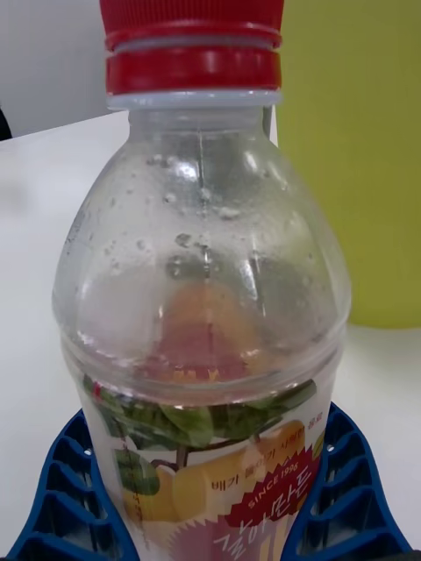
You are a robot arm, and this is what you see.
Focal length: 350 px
closer one (the spot at pixel (296,114), the spot at pixel (24,166)) = spot at pixel (296,114)
the spot at pixel (346,389) depth (from camera) (cm) = 23
estimated depth of the spot at pixel (403,377) (cm) = 23
farther item, the spot at pixel (47,436) vs the spot at pixel (87,133) = spot at pixel (87,133)
the spot at pixel (24,326) distance to camera (cm) = 31
